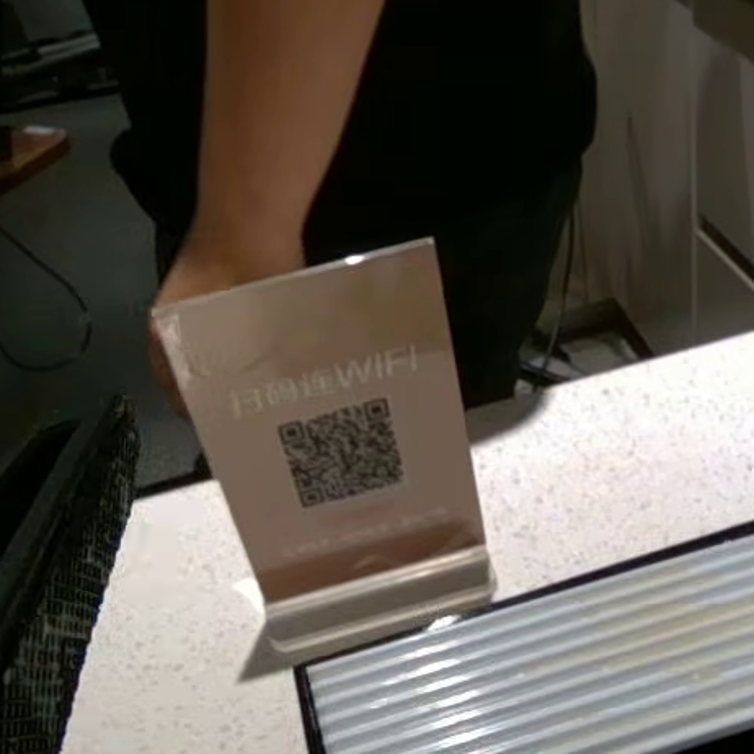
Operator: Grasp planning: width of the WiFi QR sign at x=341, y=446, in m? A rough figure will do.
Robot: 0.04
